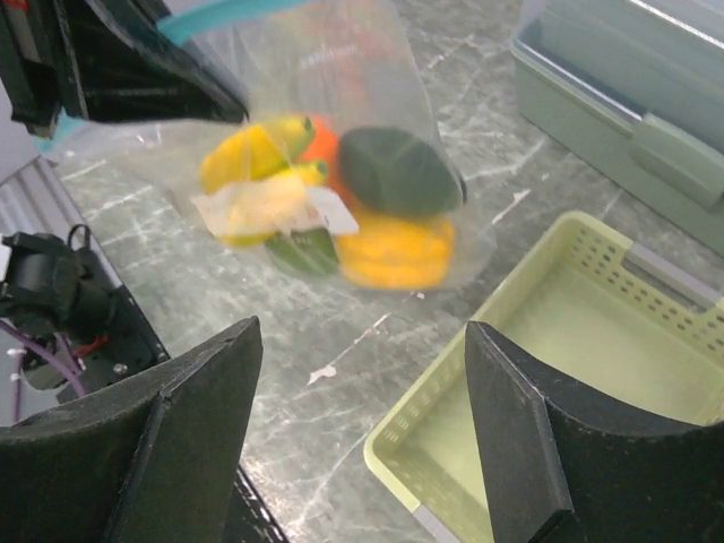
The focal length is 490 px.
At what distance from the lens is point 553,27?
464 mm

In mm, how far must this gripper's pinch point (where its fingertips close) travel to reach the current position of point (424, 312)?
380

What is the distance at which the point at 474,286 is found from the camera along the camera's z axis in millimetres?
522

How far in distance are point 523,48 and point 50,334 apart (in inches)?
22.92

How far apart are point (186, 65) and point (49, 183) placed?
0.581m

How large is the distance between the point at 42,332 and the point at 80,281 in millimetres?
64

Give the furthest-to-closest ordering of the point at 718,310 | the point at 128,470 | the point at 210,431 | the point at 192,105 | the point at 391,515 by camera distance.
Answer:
the point at 391,515 → the point at 718,310 → the point at 192,105 → the point at 210,431 → the point at 128,470

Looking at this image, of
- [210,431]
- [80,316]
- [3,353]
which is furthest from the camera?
[3,353]

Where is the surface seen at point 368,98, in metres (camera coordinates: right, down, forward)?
(0.004, -0.103, 0.293)

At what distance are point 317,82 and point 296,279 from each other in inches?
12.32

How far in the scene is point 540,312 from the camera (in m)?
0.495

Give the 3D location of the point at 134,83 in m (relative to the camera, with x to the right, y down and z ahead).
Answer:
(-0.112, -0.092, 0.243)

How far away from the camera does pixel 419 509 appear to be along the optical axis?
1.230 feet

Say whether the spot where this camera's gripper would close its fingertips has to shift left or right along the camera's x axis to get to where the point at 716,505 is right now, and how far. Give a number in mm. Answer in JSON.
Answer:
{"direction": "right", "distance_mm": 31}

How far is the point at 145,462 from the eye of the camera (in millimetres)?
78

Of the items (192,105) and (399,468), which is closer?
(192,105)

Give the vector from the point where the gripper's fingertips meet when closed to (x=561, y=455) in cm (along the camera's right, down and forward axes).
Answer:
(2.8, 0.8, -8.0)

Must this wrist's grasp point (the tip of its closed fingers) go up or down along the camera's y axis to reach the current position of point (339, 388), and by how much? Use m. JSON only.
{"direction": "down", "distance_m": 0.103}

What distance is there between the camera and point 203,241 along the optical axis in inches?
24.25

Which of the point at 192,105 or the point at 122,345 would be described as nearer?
the point at 192,105

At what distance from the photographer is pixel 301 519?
468 millimetres

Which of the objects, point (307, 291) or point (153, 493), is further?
point (307, 291)

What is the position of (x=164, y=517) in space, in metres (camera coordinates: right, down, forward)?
(-0.034, 0.042, 0.085)

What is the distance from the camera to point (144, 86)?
0.247 metres

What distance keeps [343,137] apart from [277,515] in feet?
1.210

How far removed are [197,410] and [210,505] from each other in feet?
0.082

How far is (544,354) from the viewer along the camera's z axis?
1.569 ft
